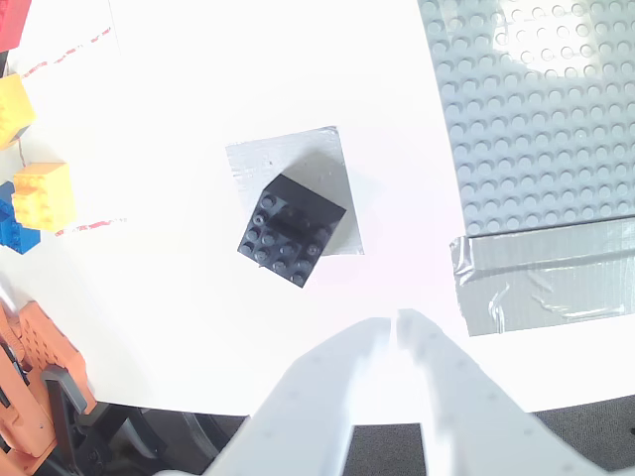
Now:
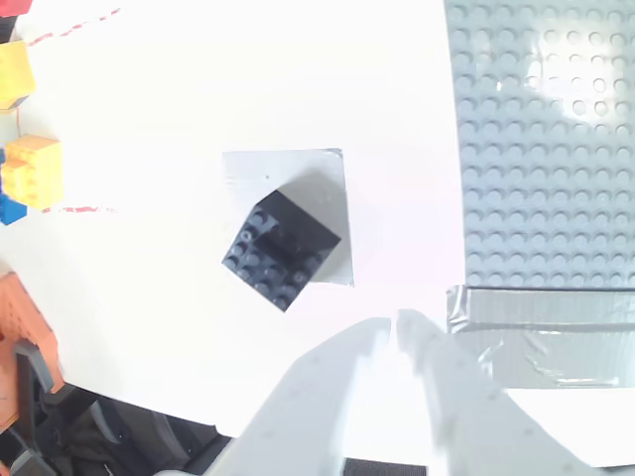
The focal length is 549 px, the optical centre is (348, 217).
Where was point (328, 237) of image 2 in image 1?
[334, 210]
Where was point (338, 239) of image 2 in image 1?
[344, 210]
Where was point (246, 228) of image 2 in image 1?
[257, 213]
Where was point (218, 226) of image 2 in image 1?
[230, 217]
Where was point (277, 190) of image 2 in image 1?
[281, 174]
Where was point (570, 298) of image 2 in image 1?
[566, 234]
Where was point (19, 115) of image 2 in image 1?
[21, 146]
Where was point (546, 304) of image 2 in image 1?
[545, 242]
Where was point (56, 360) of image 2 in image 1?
[85, 380]
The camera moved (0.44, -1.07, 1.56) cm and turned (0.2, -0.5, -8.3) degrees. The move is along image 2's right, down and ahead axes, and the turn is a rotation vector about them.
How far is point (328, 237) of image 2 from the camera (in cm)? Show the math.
Same point in image 1: (334, 210)
Lens distortion: small
Without the rotation = (334, 210) rotated by (-0.2, 0.5, 8.3) degrees = (340, 210)
Disparity in y = 210 - 237 = -27 px
Pixels from centre = 210 - 217 = -7 px
Depth = (focal length * move down - pixels from centre * move ahead) / disparity = (549 * (-1.07) - (-7) * 1.56) / (-27) = (-587.43 - (-10.92)) / (-27) = -576.51 / (-27) = 21.4 cm
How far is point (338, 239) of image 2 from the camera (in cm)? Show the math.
Same point in image 1: (344, 210)
Lens distortion: small
Without the rotation = (344, 210) rotated by (-0.2, 0.5, 8.3) degrees = (350, 212)
Disparity in y = 212 - 239 = -27 px
Pixels from centre = 212 - 217 = -5 px
Depth = (focal length * move down - pixels from centre * move ahead) / disparity = (549 * (-1.07) - (-5) * 1.56) / (-27) = (-587.43 - (-7.8)) / (-27) = -579.63 / (-27) = 21.5 cm
